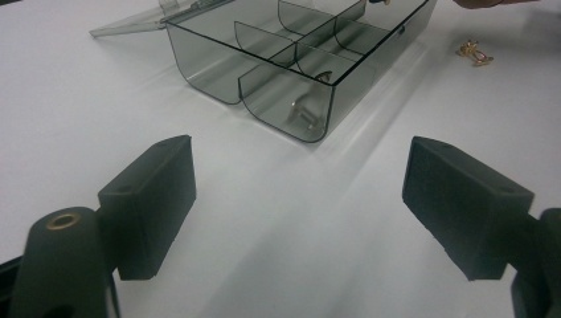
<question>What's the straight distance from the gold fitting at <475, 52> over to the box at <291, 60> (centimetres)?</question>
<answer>16.5 centimetres.</answer>
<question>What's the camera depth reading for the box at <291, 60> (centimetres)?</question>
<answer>20.4 centimetres.</answer>
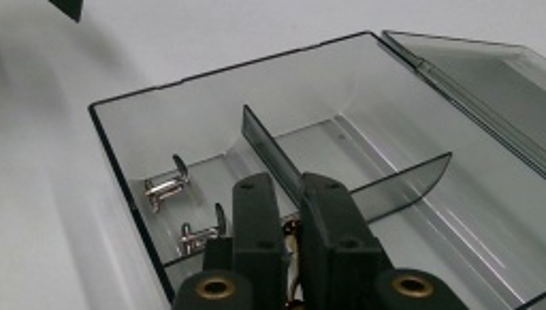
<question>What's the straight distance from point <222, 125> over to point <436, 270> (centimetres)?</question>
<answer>10.0 centimetres.</answer>
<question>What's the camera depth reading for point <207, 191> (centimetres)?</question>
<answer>18.9 centimetres.</answer>
